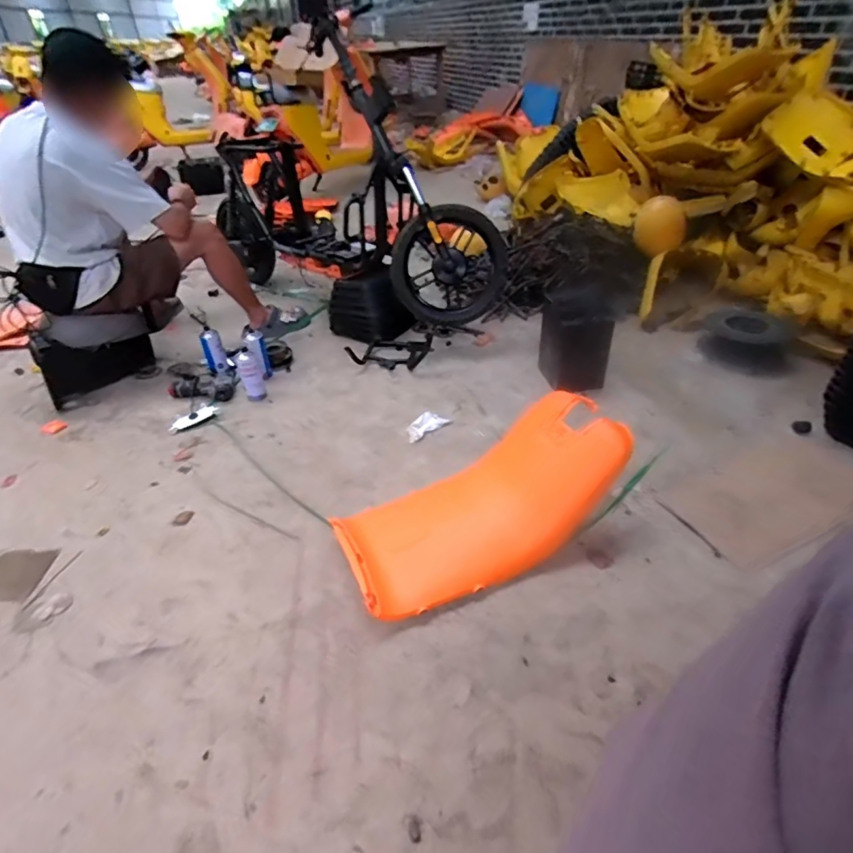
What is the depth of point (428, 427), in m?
1.52
